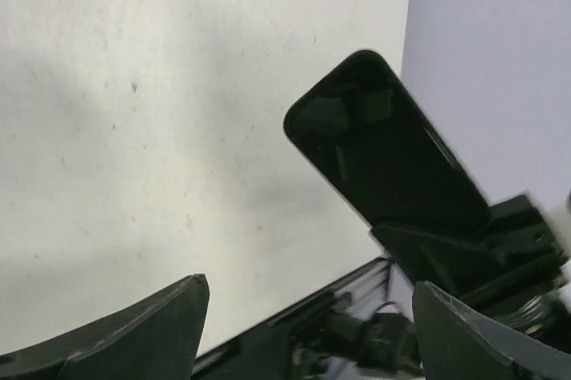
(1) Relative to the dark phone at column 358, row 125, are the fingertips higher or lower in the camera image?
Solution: lower
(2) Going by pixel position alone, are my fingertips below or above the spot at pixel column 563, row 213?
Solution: below
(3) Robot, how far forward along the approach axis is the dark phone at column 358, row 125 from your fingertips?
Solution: 13.1 cm
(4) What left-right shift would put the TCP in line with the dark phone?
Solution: 2.5 cm right
